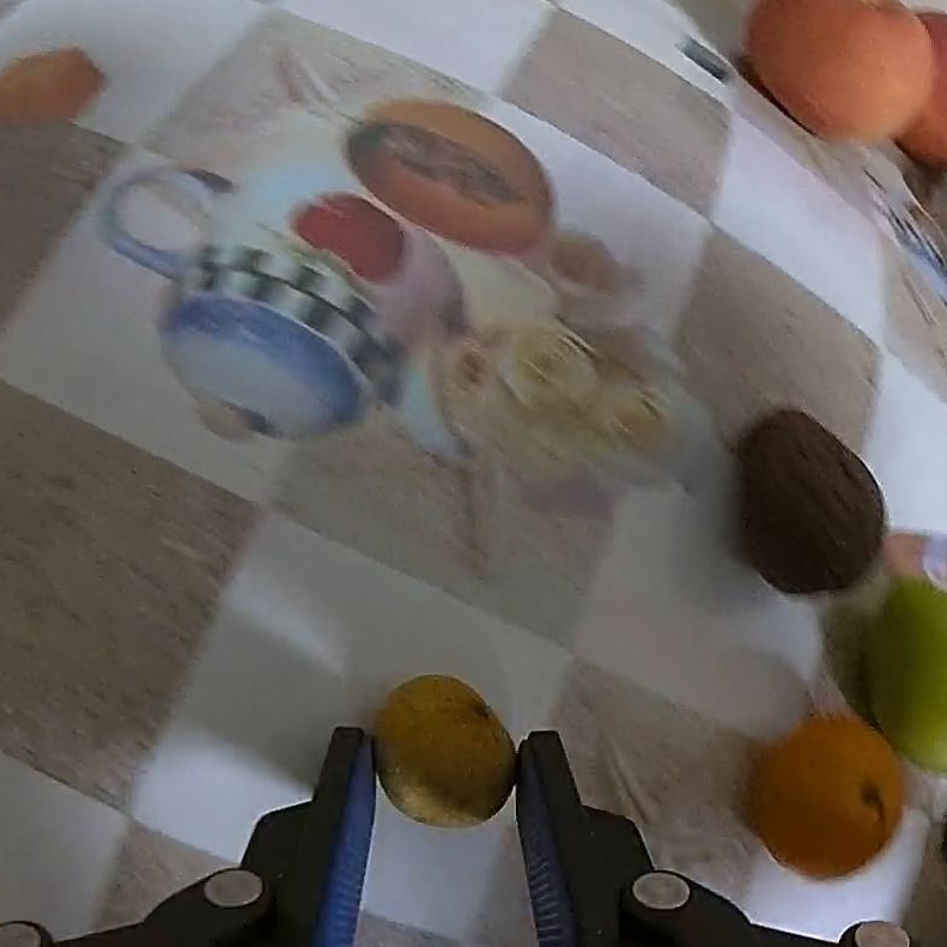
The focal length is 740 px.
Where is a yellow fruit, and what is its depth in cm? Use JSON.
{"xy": [447, 759], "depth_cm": 11.8}
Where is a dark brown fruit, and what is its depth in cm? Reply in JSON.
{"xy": [813, 521], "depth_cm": 14.1}
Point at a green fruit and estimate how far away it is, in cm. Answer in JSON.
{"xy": [933, 656], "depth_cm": 14.4}
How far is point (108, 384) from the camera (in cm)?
13.0
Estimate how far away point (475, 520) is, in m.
0.146
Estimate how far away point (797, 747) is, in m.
0.142
